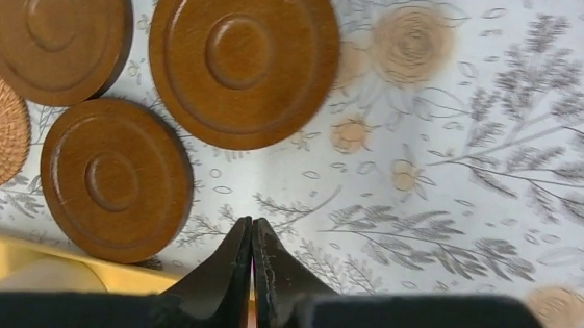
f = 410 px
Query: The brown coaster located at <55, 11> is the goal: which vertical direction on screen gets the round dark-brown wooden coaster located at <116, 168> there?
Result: up
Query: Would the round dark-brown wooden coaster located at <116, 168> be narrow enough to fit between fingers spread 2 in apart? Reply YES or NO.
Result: NO
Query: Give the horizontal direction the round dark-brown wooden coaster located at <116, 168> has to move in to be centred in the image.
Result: right
